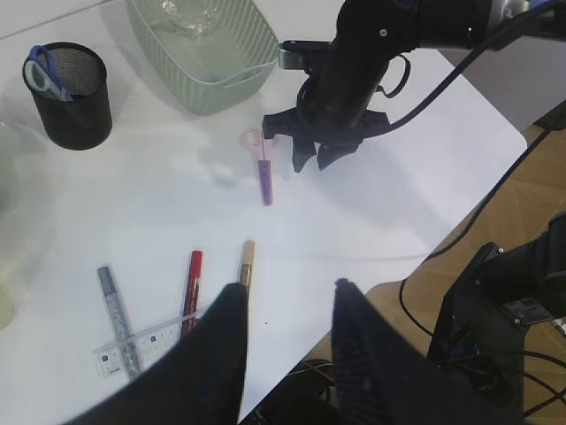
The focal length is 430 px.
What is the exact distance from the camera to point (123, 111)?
59.8 cm

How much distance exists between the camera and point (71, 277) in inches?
19.44

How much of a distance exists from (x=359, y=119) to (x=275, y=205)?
0.187 m

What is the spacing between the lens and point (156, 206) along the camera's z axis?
55.4 cm

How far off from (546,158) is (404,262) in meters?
1.752

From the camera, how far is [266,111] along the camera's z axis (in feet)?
2.175

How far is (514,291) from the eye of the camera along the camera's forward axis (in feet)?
1.859

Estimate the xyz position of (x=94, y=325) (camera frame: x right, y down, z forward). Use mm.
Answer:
(-207, 139, 480)

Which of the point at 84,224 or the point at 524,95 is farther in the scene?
the point at 524,95

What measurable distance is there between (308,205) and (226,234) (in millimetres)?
125

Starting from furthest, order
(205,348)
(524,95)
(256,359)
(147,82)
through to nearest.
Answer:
(524,95)
(147,82)
(256,359)
(205,348)

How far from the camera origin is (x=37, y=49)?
1.531ft

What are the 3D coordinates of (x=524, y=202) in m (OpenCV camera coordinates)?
(1.025, 0.017, 1.866)

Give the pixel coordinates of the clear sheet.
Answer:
[191,13]

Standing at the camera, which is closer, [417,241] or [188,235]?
[188,235]

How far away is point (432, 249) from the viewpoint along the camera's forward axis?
64.1cm

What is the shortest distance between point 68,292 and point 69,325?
3.6cm

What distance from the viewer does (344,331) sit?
0.101m
